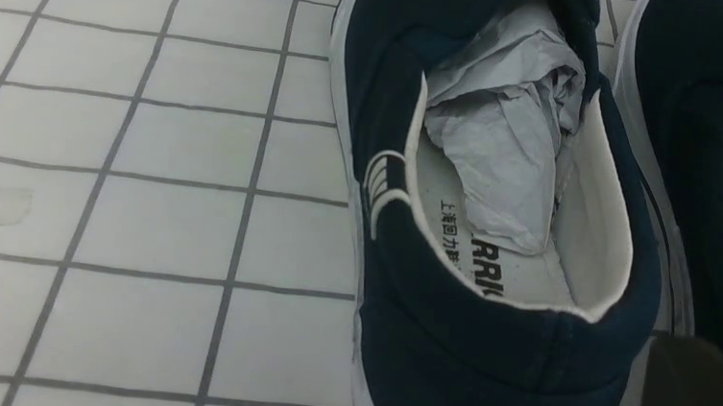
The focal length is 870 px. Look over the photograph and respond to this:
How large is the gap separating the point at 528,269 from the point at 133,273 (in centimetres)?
11.9

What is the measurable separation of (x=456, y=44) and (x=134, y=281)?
11.9cm

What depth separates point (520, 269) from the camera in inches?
10.21

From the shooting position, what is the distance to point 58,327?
0.249m

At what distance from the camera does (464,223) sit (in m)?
0.265

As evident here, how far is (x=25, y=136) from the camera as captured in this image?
0.302m

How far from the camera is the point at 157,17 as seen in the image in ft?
1.174

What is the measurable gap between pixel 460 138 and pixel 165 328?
0.105 metres

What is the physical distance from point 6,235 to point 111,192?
0.113 ft

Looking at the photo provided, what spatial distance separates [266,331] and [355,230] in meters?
0.047

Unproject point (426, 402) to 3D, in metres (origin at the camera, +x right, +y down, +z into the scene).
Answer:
(0.014, 0.044, 0.192)

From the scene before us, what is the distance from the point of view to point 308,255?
0.275 meters

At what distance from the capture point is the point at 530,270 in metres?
0.260

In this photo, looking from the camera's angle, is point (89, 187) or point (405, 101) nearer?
point (405, 101)

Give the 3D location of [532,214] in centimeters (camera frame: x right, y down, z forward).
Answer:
(5.2, 0.3, 26.0)

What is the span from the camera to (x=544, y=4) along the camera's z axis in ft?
0.854

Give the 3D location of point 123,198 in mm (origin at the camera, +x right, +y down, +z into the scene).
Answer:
(-78, -2, 286)

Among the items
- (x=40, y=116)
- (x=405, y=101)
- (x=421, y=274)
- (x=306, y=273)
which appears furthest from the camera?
(x=40, y=116)

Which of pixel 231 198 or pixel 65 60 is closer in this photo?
pixel 231 198

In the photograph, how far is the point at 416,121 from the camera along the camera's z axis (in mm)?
229

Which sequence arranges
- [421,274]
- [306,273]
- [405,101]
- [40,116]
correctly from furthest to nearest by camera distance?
[40,116], [306,273], [405,101], [421,274]
